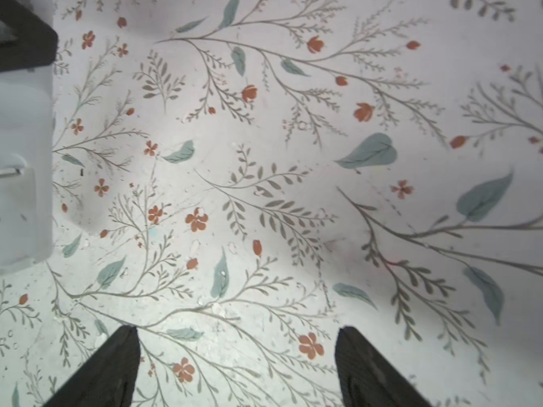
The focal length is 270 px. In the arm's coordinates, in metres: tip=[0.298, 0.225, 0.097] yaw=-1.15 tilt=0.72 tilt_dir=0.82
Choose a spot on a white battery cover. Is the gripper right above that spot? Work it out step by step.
White battery cover: at (8, 222)
Where the gripper would land: (275, 297)
Offset right in the image ≈ -0.143 m
Offset up in the image ≈ 0.043 m
Image right, in the arm's axes = (cos(yaw), sin(yaw)) = (cos(-1.15), sin(-1.15)) = (0.408, -0.913)
Image up, in the arm's axes = (-sin(yaw), cos(yaw)) = (0.913, 0.408)
Move = offset right × image right + offset up × image up = -0.143 × (0.408, -0.913) + 0.043 × (0.913, 0.408) = (-0.019, 0.148) m
New position = tip + move = (0.298, 0.225) + (-0.019, 0.148) = (0.279, 0.373) m
Distance to move = √((-0.019)² + 0.148²) = 0.149 m
Lined up (within 0.02 m)? 0.149 ≥ 0.02, so no
